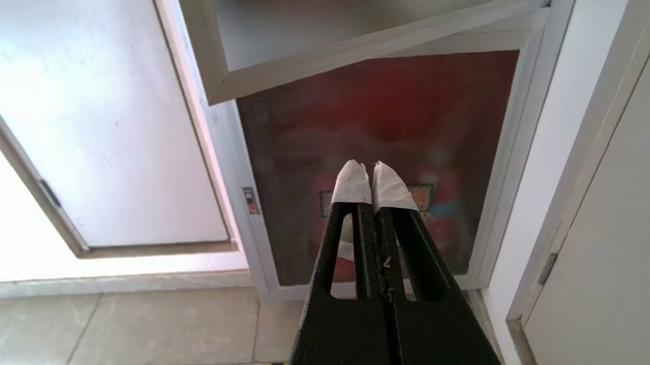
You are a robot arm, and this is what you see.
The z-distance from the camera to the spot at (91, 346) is 1332 millimetres.
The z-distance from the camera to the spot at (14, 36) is 961 millimetres.
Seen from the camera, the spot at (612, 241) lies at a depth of 661 millimetres.
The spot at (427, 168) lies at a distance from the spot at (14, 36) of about 1027 millimetres.
